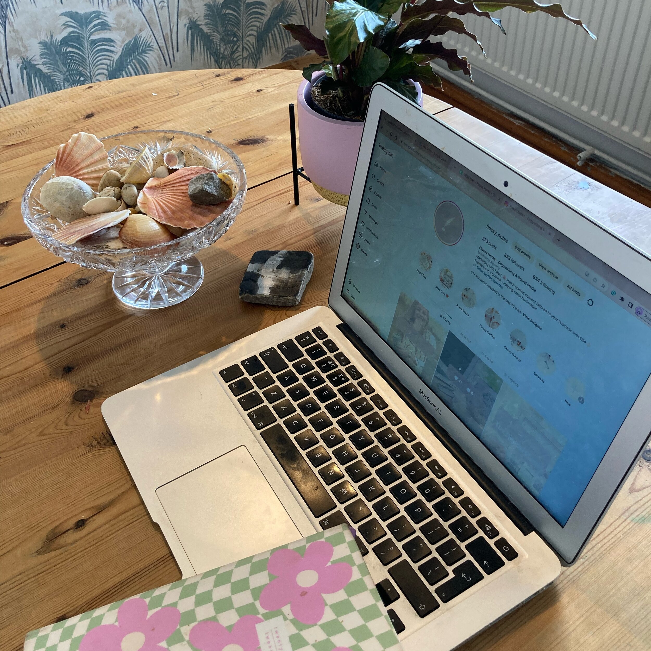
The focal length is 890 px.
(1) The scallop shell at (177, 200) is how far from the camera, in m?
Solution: About 0.806 meters.
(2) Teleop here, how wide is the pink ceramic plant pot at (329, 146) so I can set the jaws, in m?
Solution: About 0.130 meters.
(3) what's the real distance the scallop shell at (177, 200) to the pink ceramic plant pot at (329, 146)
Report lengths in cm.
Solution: About 15.7 centimeters.
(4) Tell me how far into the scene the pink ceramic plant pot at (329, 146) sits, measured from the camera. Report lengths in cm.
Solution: About 85.6 centimeters.
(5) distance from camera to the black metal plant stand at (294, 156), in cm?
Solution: About 93.3 centimeters.
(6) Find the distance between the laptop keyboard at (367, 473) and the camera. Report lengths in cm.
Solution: About 69.4 centimeters.
